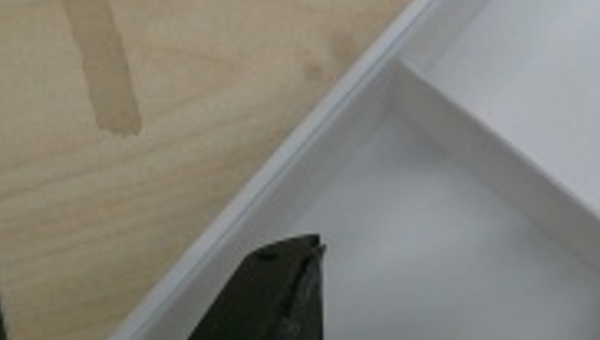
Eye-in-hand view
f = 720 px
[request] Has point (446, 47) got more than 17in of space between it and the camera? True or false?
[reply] False
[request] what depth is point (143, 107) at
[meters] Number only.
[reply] 0.18
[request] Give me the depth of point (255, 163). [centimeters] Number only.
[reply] 17
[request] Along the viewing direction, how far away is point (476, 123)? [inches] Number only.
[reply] 6
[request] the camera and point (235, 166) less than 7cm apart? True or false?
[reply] False
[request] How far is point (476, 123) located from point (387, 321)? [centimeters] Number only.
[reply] 5
